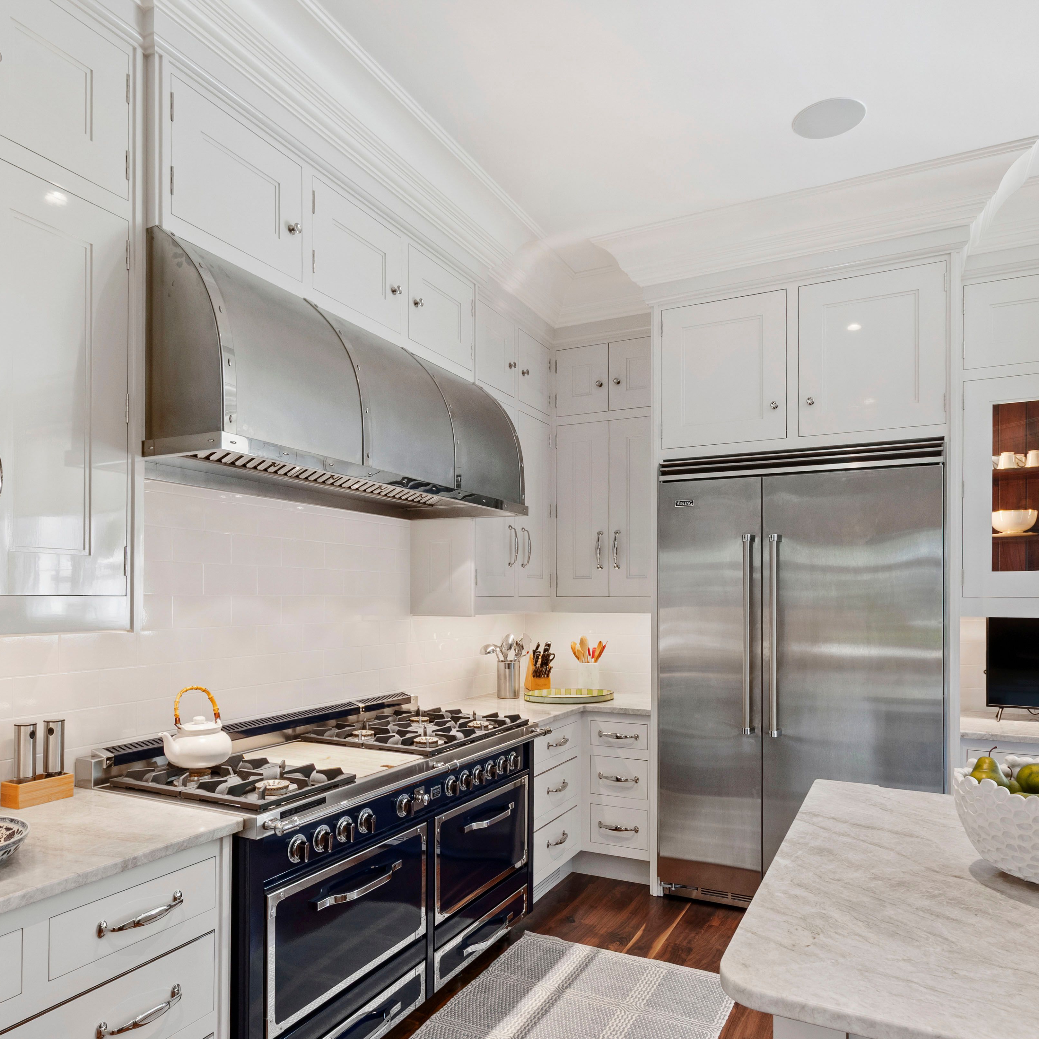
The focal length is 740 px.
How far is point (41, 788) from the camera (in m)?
1.929
